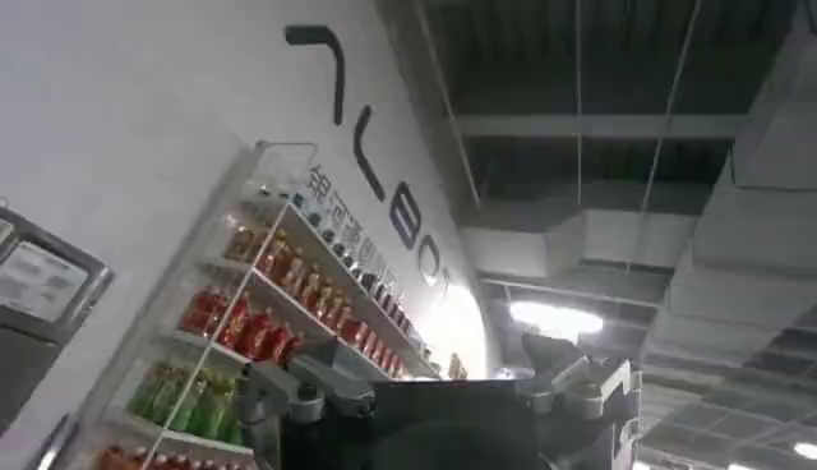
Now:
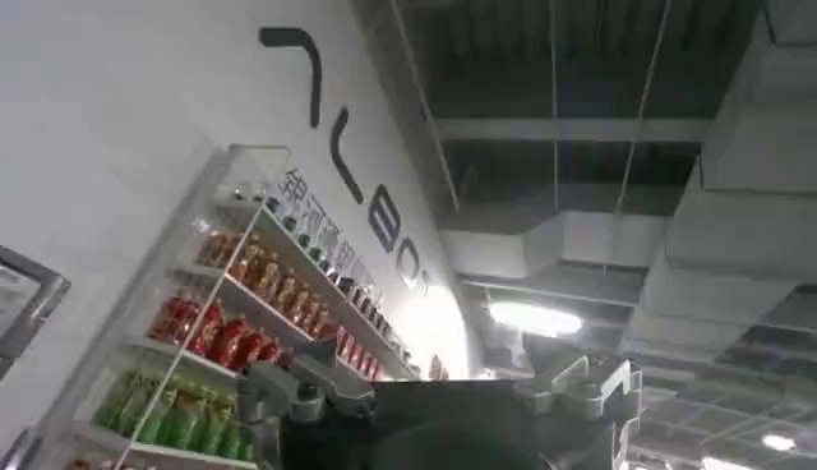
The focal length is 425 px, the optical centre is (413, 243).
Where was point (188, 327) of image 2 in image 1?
[217, 320]
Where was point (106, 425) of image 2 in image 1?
[140, 414]
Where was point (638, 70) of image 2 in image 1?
[667, 66]
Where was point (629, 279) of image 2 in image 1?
[654, 279]
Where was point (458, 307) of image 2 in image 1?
[478, 305]
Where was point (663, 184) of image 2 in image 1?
[691, 183]
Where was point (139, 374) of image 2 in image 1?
[170, 365]
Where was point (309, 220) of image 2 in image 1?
[332, 216]
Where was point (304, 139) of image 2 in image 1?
[328, 137]
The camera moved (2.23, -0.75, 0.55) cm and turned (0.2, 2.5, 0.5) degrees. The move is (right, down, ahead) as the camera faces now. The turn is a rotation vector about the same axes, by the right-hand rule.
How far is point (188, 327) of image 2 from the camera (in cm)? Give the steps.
Same point in image 1: (217, 320)
Lens distortion: small
With the camera's turn undone = (217, 320) rotated by (-0.2, -2.5, -0.5) degrees = (195, 325)
Parallax in x = 195 - 188 = 7 px, too small to triangulate
Depth ~ 157.3 cm
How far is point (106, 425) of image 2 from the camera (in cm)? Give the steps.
Same point in image 1: (140, 414)
Lens distortion: small
With the camera's turn undone = (140, 414) rotated by (-0.2, -2.5, -0.5) degrees = (114, 423)
Parallax in x = 114 - 106 = 8 px, too small to triangulate
Depth ~ 138.4 cm
